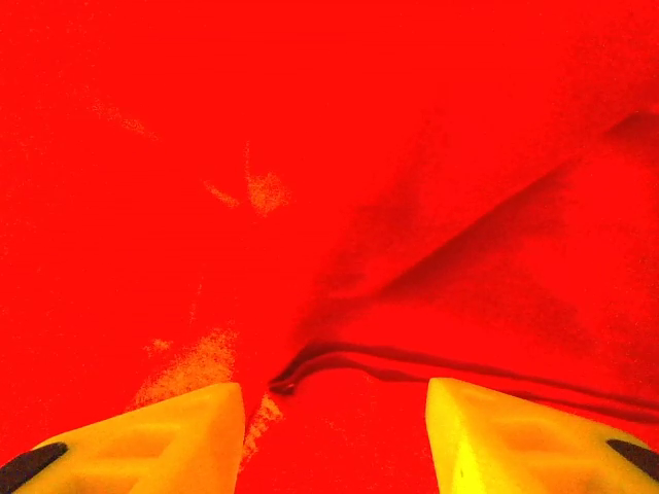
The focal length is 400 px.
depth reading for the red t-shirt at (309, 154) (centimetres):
14
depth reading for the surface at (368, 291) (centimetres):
13
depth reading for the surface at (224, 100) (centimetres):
15
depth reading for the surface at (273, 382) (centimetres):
14
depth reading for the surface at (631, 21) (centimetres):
11
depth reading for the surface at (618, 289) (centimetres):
11
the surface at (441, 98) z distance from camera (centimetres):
12
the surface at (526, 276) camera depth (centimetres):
12
